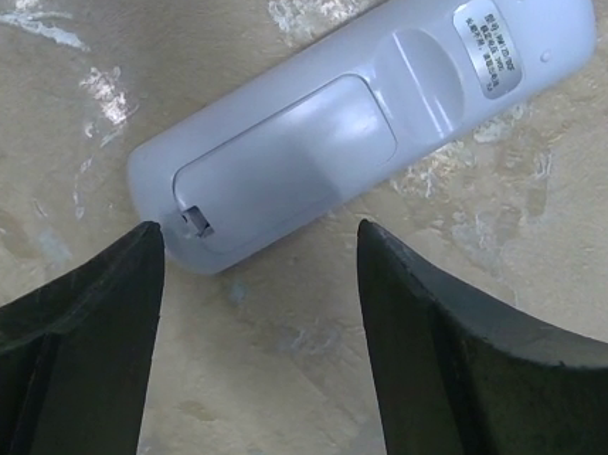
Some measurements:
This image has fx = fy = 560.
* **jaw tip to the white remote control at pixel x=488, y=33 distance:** 8.1 cm.
